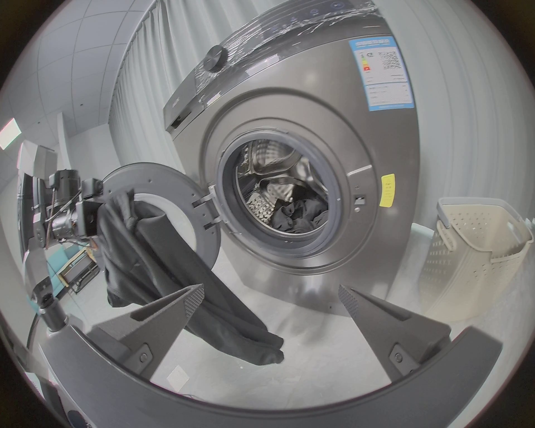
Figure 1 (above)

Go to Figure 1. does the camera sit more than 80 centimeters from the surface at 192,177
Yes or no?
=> no
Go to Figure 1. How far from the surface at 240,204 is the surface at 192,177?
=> 18 centimeters
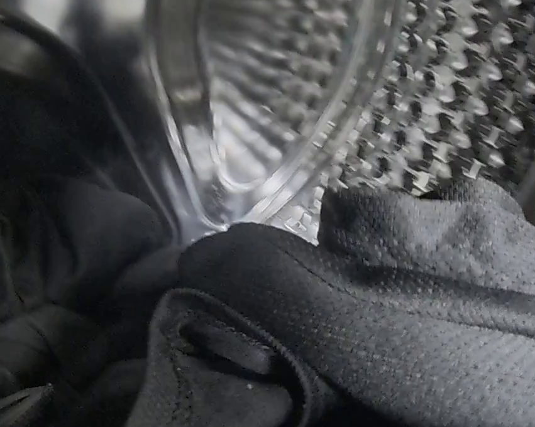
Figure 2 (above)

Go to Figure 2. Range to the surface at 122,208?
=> 19 centimeters
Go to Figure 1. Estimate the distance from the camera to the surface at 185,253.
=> 19 centimeters
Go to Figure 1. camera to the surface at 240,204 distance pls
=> 46 centimeters
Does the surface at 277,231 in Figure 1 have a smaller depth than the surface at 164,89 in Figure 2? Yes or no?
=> no
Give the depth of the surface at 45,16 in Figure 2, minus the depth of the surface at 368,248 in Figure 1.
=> -11 centimeters
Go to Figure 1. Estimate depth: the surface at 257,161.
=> 63 centimeters
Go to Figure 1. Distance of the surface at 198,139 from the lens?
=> 33 centimeters
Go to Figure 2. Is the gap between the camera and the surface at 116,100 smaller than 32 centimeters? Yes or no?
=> yes
